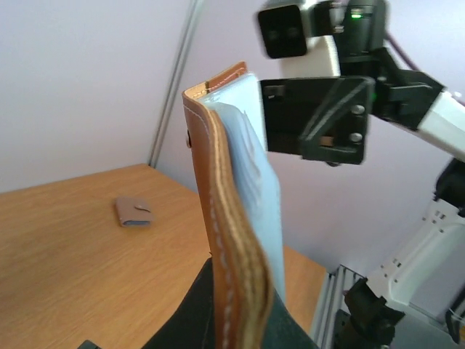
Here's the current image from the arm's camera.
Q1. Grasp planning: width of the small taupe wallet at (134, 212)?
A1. 8.1 cm

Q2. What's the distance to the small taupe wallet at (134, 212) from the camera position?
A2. 70.3 cm

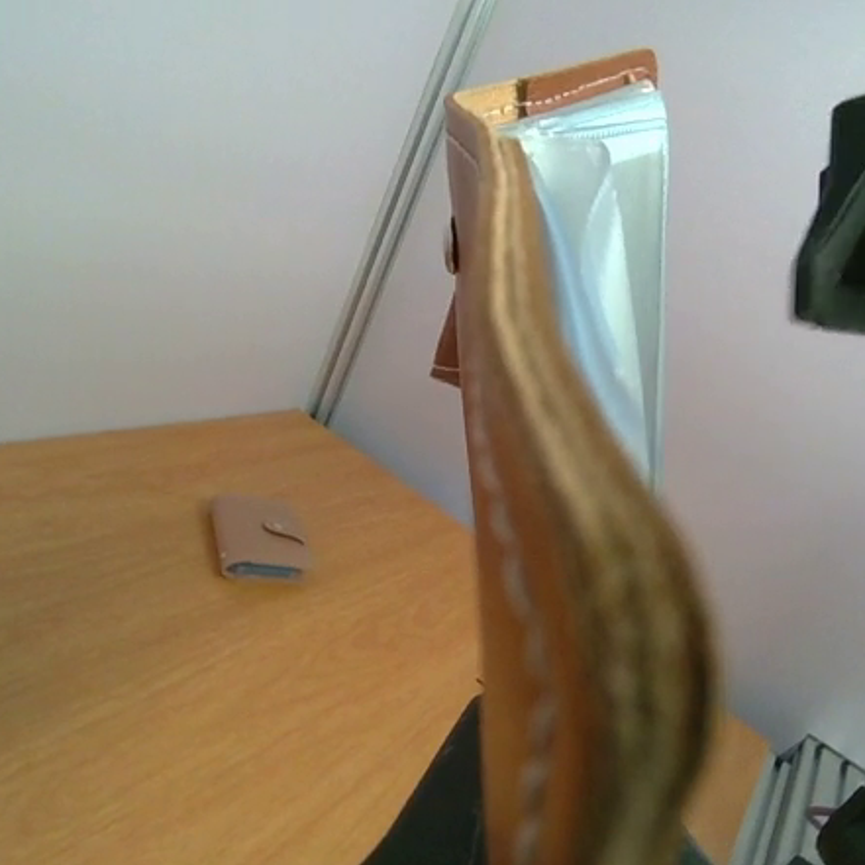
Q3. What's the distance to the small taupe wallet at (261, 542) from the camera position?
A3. 68.8 cm

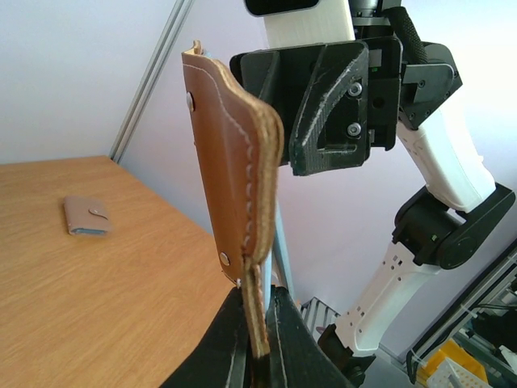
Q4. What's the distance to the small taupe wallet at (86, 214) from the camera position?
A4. 64.5 cm

